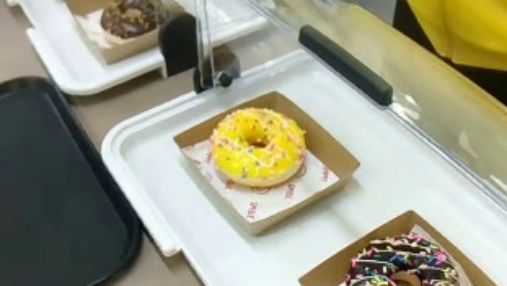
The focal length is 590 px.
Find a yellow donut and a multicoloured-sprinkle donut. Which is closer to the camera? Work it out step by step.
Yellow donut: pixel (256, 144), depth ≈ 58.3 cm
Multicoloured-sprinkle donut: pixel (405, 275), depth ≈ 44.9 cm
Compare the depths: 44.9 < 58.3
Closer to the camera: multicoloured-sprinkle donut
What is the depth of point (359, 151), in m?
0.610
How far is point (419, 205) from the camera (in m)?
0.555
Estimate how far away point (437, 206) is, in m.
0.552
